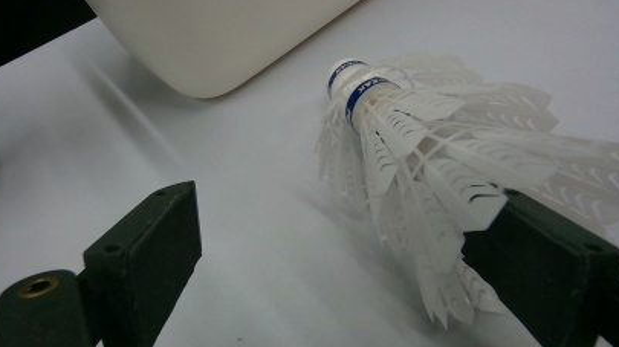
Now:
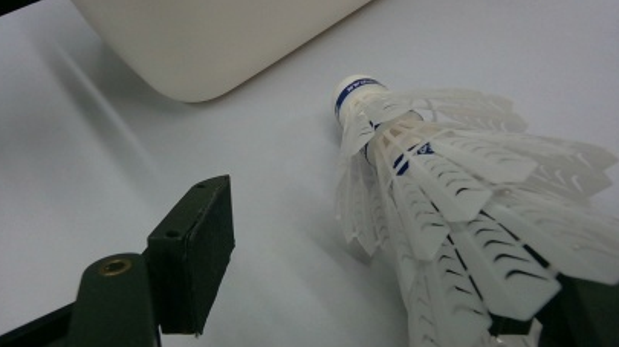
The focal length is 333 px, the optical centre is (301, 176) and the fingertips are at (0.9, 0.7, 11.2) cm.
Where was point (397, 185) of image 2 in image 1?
[369, 143]
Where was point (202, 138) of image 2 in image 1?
[216, 129]
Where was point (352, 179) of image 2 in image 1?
[342, 149]
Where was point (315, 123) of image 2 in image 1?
[314, 106]
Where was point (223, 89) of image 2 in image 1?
[234, 84]
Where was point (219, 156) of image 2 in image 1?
[230, 143]
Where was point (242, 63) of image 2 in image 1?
[248, 59]
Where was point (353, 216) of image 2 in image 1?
[343, 179]
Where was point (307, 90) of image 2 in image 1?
[308, 80]
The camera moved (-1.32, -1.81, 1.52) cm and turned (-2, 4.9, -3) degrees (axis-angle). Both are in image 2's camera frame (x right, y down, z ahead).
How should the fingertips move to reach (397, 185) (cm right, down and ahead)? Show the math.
In image 1: (369, 143)
Lens distortion: small
Corrected for the turn = (369, 143) rotated by (2, -4.9, 3) degrees = (342, 135)
Parallax in x = 342 - 397 = -55 px
Pixels from centre = 342 - 301 = 41 px
Depth = (focal length * move right - pixels from centre * move ahead) / parallax = (333 * (-1.32) - 41 * 1.52) / (-55) = (-439.56 - 62.32) / (-55) = -501.88 / (-55) = 9.1 cm
Right of the camera = (x - centre x) * depth / focal length = (397 - 301) * 9.1 / 333 = 2.6 cm
Down from the camera = (y - centre y) * depth / focal length = (185 - 176) * 9.1 / 333 = 0.2 cm
From the fingertips = (right, down, depth) - fingertips = (2.6, 0.2, 9.1) - (0.9, 0.7, 11.2) = (1.7, -0.5, -2.1) cm
Between the fingers? maybe
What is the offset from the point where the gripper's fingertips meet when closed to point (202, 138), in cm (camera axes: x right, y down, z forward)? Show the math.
In image 1: (216, 129)
Lens distortion: small
Corrected for the turn = (216, 129) rotated by (2, -4.9, 3) degrees = (187, 110)
Parallax in y = 110 - 138 = -28 px
Pixels from centre = 110 - 176 = -66 px
Depth = (focal length * move down - pixels from centre * move ahead) / parallax = (333 * (-1.81) - (-66) * 1.52) / (-28) = (-602.73 - (-100.32)) / (-28) = -502.41 / (-28) = 17.9 cm
Right of the camera = (x - centre x) * depth / focal length = (202 - 301) * 17.9 / 333 = -5.3 cm
Down from the camera = (y - centre y) * depth / focal length = (138 - 176) * 17.9 / 333 = -2.0 cm
From the fingertips = (right, down, depth) - fingertips = (-5.3, -2.0, 17.9) - (0.9, 0.7, 11.2) = (-6.2, -2.7, 6.7) cm
Between the fingers? no
